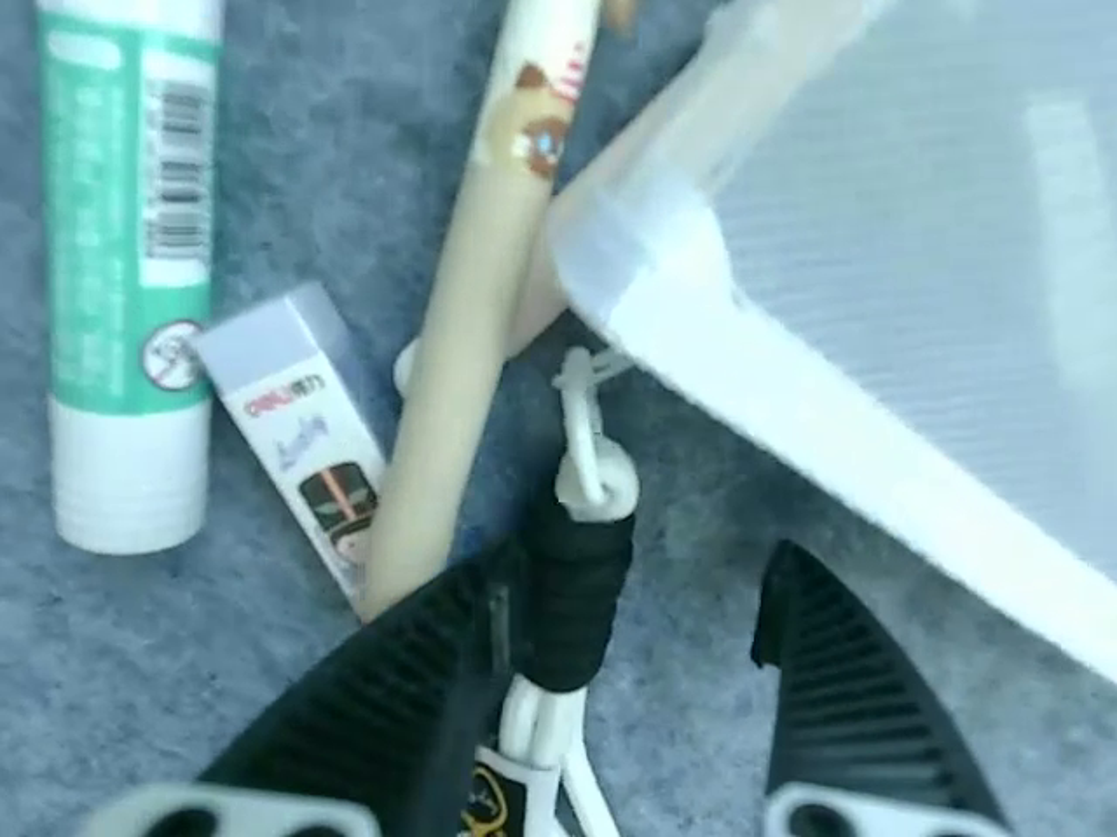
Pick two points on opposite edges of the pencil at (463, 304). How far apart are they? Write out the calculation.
Real size ~ 1.1 cm
Edges: (431, 296), (510, 317)
Size in the image = sqrt((510 - 431)**2 + (317 - 296)**2) = 82 px
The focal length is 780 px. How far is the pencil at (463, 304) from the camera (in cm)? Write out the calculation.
Distance = focal length * real size / size in the image = 780 * 1.1 / 82 = 10.5 cm
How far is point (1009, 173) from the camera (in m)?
0.11
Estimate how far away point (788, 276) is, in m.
0.11
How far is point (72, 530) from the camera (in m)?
0.11
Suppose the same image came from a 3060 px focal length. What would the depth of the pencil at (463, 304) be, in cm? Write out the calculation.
Distance = focal length * real size / size in the image = 3060 * 1.1 / 82 = 41.0 cm
